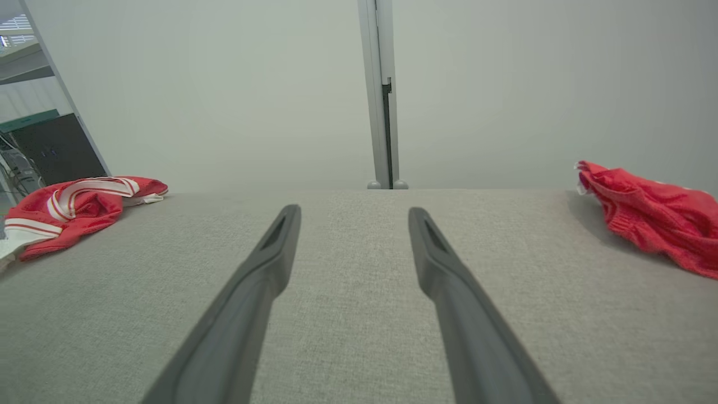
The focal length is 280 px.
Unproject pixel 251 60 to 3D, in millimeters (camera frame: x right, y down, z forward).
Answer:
(-258, -335, 657)

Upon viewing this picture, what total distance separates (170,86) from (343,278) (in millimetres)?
792

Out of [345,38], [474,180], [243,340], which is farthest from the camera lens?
[474,180]

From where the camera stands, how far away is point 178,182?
907 mm

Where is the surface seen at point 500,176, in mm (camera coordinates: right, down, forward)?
(343, -54, 658)

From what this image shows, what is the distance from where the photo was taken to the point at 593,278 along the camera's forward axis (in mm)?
232

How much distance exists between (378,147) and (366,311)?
52.1 centimetres

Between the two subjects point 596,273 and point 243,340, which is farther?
point 596,273

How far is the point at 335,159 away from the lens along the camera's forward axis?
0.73 metres

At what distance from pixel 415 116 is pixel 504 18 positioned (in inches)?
9.67

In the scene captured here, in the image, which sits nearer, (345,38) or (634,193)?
(634,193)

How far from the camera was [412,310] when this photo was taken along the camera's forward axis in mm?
223

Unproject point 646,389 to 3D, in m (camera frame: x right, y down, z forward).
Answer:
(0.179, 0.118, 0.156)

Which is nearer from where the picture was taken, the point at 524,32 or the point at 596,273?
the point at 596,273

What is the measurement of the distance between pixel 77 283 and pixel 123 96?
0.73 meters

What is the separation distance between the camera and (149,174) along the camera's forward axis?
91.8 centimetres

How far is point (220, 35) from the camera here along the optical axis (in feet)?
2.11

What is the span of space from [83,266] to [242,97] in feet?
1.68

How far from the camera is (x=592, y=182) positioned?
0.29 metres

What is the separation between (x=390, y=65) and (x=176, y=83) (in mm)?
578

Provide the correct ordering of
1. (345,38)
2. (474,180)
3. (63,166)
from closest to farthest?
(345,38)
(474,180)
(63,166)

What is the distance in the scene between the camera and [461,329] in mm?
64

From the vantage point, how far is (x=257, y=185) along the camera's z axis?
2.742 feet
